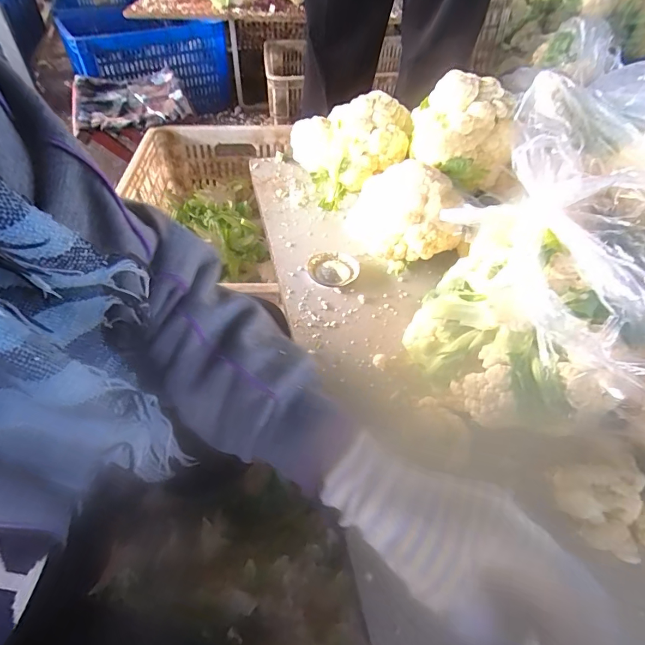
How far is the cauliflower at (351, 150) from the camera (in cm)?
60.6
